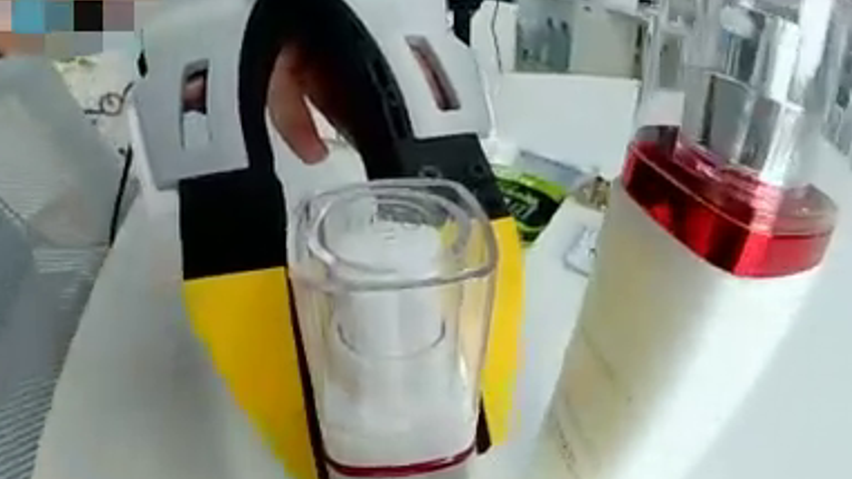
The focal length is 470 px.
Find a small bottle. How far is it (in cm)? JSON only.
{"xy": [399, 372], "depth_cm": 6.9}
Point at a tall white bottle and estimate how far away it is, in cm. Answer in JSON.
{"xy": [714, 249], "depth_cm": 6.2}
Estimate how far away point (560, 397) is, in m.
0.118
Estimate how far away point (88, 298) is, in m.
0.267
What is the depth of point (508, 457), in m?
0.169
